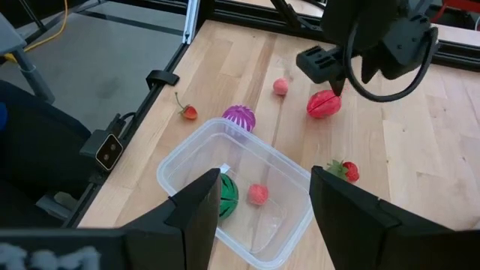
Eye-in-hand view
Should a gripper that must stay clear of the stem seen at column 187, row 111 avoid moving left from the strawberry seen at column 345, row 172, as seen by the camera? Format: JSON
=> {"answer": "yes"}
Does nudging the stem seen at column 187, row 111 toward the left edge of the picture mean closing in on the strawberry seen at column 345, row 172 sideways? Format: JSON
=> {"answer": "no"}
